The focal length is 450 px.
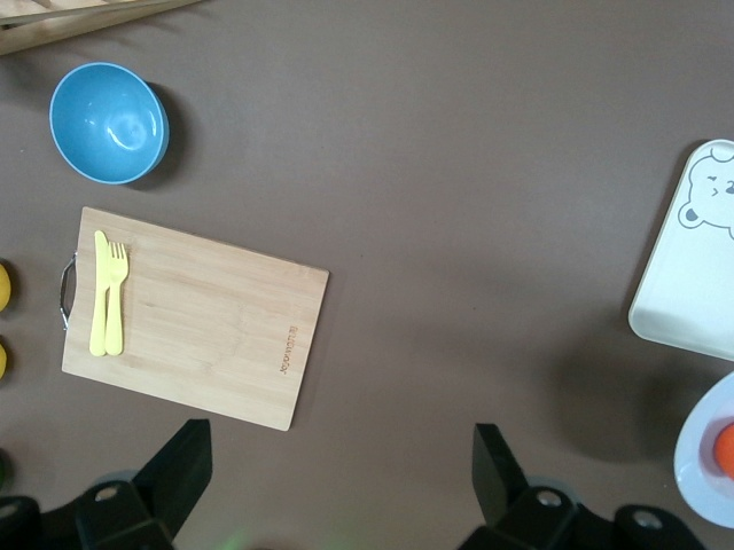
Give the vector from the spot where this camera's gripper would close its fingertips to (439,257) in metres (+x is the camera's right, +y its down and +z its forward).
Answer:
(0.102, -0.092, 0.423)

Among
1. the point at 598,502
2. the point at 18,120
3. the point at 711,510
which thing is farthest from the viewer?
the point at 598,502

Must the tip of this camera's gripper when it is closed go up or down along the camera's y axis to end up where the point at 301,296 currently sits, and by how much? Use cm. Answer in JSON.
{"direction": "up", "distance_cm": 4.1}

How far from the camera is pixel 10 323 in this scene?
0.614m

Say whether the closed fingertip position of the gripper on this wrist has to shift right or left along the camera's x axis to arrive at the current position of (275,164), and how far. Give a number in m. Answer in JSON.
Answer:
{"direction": "left", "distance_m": 0.111}

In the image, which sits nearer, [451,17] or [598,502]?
[451,17]

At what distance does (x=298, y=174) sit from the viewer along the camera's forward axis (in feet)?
1.868

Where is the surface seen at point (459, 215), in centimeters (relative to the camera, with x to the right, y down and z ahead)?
(11.5, -8.3, 57.7)

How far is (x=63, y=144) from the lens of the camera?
0.518 m

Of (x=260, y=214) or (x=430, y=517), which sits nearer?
(x=260, y=214)

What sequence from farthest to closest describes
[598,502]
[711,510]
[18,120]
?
1. [598,502]
2. [18,120]
3. [711,510]

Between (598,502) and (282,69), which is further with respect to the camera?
(598,502)

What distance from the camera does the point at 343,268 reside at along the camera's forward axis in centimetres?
59.2

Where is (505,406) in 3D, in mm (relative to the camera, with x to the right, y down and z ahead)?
(190, 179, 627)

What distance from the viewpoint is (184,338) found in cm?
60.3

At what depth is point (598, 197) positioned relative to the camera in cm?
57.0

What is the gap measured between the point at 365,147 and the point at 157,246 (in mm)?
299

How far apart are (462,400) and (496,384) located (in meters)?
0.052

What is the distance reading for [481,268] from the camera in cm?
59.0

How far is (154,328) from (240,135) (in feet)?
0.928

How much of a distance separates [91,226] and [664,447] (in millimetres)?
850

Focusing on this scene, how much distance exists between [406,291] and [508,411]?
22.9cm

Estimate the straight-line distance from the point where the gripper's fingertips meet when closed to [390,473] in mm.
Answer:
537

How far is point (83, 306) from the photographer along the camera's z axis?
1.956ft

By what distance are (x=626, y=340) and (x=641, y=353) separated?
2.9 cm

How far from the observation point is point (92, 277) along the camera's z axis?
587 mm

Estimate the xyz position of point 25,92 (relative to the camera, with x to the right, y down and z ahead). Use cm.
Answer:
(-43.3, -23.6, 55.4)
